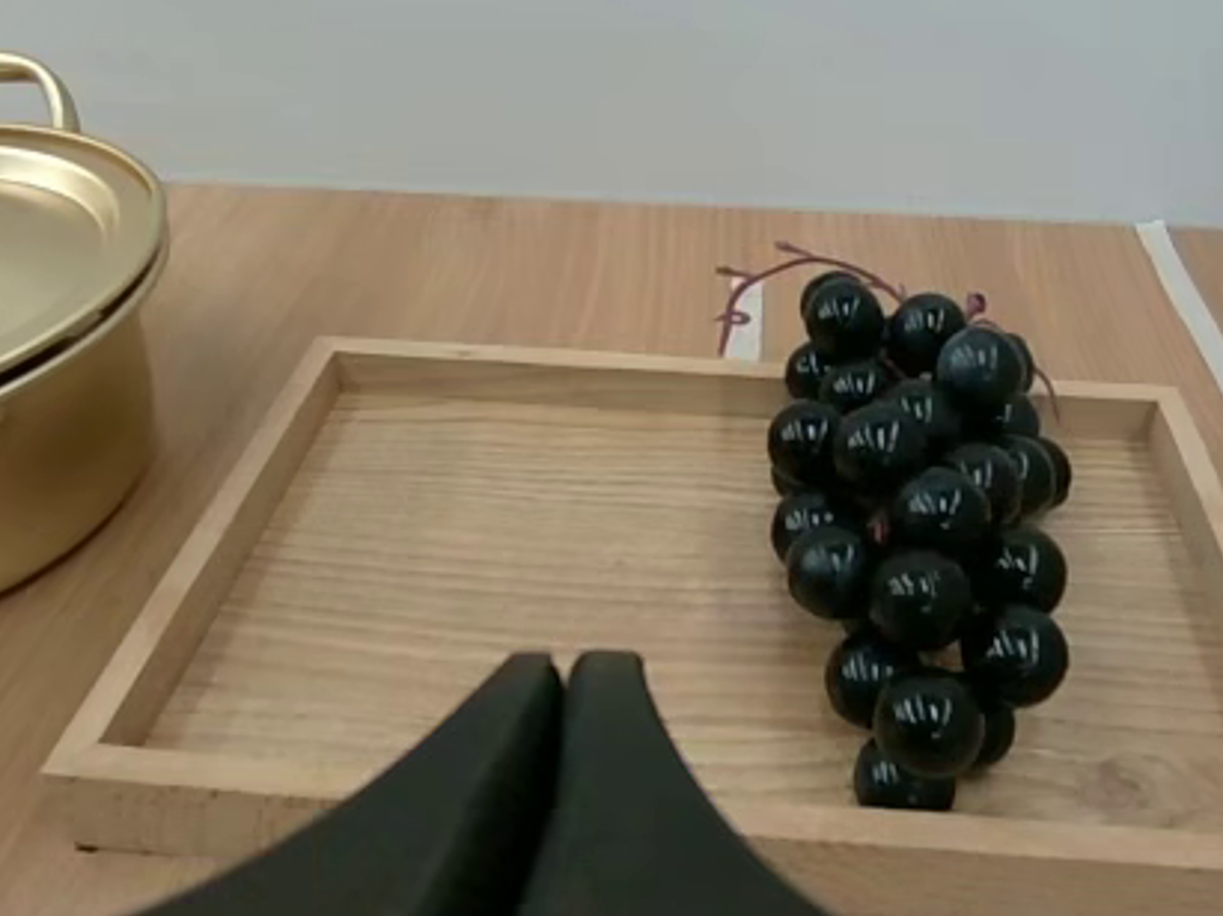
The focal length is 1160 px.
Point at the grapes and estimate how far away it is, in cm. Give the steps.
Position in the image: (915, 524)
Endpoints: (888, 510), (989, 510)
Apparent span = 989 − 888 = 101 px
Real span ≈ 2.1 cm
Distance = focal length × real span / apparent span = 1160 × 2.1 / 101 = 24.1 cm
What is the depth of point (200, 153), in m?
0.485
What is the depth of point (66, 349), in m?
0.268
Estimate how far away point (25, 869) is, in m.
0.235
